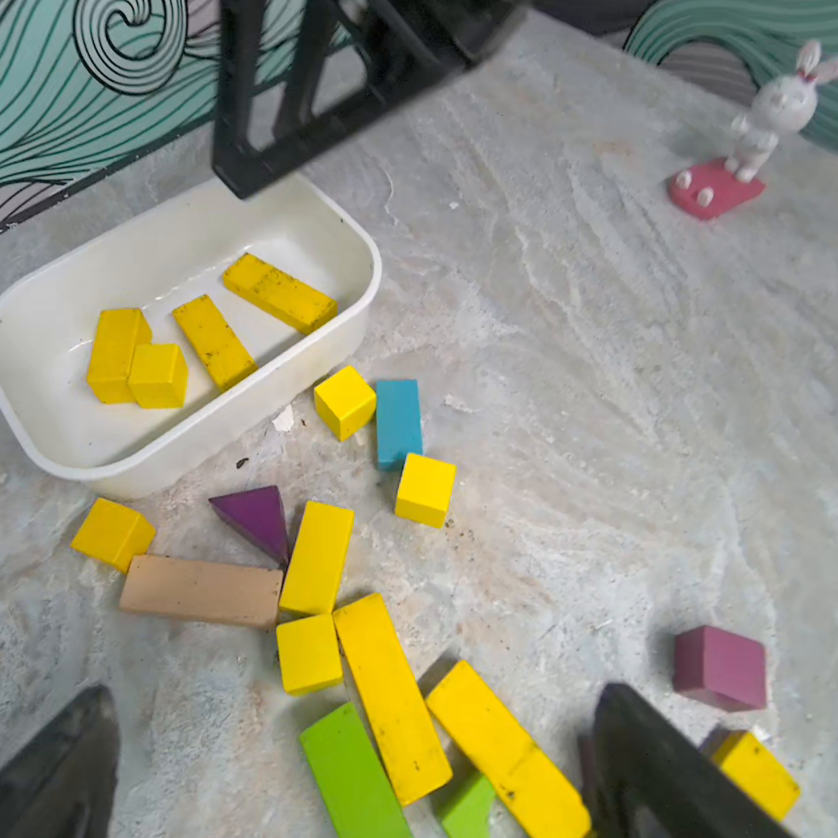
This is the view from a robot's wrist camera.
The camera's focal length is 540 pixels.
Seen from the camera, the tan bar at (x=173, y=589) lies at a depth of 30.6cm.
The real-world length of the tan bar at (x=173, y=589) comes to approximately 8.7cm.
